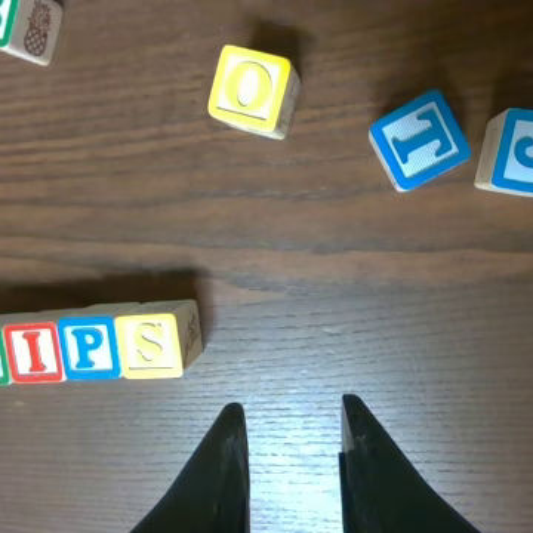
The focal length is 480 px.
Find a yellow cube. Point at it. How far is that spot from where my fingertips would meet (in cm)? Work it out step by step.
Where the fingertips would meet: pixel (278, 440), depth ≈ 9.5 cm
Yellow cube: pixel (256, 86), depth ≈ 19.6 cm
Ahead = object depth − fingertip depth = 19.6 − 9.5 = 10.1 cm
Right of the fingertips ≈ -0.9 cm
Down from the fingertips ≈ -10.7 cm
Distance = √(ahead² + right² + down²) = √(10.1² + (-0.9)² + (-10.7)²) = 14.7 cm
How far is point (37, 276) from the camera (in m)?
0.26
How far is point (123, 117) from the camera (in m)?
0.24
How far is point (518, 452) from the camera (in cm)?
22.8
